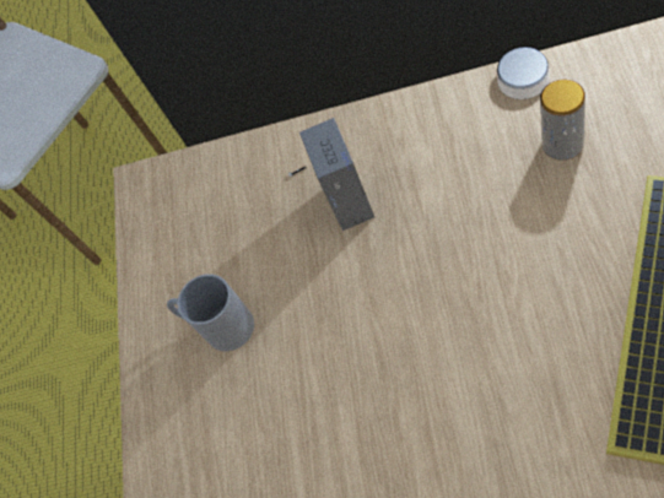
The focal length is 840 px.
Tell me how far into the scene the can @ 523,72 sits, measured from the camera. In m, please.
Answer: Close to 1.37 meters.
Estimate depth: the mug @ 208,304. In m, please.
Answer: Approximately 1.31 meters.
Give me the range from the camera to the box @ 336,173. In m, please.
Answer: 1.22 meters.
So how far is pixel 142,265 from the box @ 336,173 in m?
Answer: Roughly 0.40 meters in a straight line.
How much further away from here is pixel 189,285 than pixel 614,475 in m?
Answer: About 0.18 meters.
